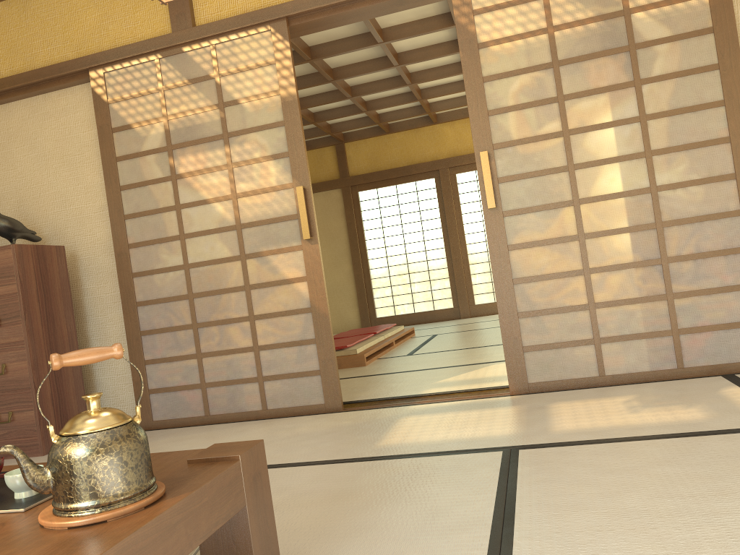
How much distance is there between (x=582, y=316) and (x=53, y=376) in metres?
2.98

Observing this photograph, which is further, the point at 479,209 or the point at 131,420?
the point at 479,209

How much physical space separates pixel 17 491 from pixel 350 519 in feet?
3.03

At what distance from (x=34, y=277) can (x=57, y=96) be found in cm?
127

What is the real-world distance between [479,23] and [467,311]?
6317mm

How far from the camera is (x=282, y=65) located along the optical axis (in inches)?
144

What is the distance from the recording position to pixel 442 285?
9.52 metres

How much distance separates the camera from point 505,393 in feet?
11.3

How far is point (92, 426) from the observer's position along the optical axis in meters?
1.14

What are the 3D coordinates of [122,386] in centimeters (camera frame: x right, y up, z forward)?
(-158, -69, 409)

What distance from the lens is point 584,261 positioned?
10.8ft

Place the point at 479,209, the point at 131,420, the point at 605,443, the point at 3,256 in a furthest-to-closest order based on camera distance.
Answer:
1. the point at 479,209
2. the point at 3,256
3. the point at 605,443
4. the point at 131,420

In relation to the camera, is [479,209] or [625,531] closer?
[625,531]

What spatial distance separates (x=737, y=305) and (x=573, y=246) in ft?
2.69

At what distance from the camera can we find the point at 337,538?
1765 millimetres

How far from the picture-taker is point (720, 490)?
1.71 m

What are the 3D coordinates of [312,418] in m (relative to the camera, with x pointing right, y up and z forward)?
(-0.32, -0.77, 3.52)

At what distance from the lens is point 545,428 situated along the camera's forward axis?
8.54 ft

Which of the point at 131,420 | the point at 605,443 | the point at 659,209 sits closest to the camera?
the point at 131,420

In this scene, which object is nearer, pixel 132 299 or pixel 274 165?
pixel 274 165

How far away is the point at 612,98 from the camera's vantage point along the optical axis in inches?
128

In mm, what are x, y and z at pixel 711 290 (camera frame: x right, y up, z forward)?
(1678, -62, 3150)

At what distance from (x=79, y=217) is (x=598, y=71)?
3.23 metres
